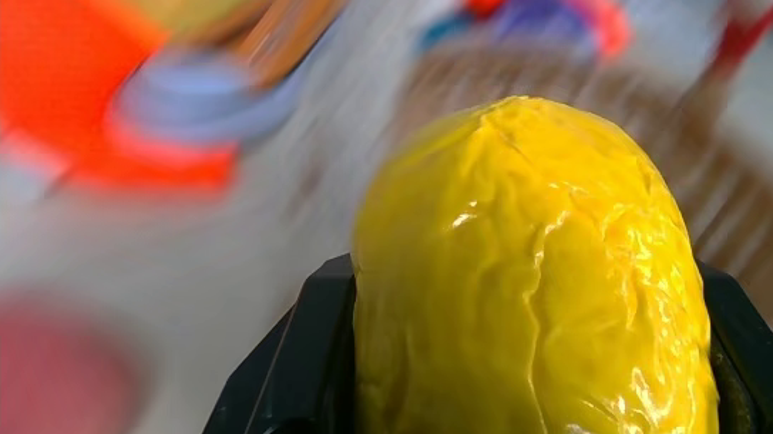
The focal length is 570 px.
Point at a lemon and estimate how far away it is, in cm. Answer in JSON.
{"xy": [537, 392], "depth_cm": 5.4}
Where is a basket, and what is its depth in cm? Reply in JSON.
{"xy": [746, 222], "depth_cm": 23.3}
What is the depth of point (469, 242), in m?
0.059
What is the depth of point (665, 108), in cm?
26.2
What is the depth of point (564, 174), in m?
0.064
